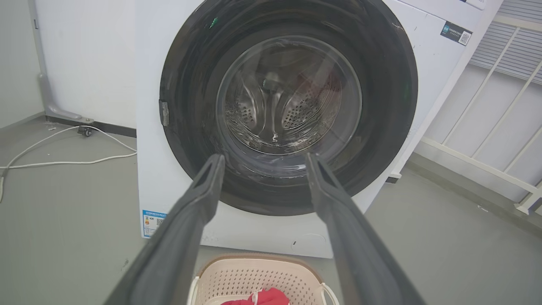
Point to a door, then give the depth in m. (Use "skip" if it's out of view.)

287,97, 0.48 m

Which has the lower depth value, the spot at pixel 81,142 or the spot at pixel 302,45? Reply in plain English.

In the comparison between the spot at pixel 81,142 and the spot at pixel 302,45, the closer to the camera is the spot at pixel 302,45.

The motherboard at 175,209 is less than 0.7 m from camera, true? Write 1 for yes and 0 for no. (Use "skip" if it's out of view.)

skip

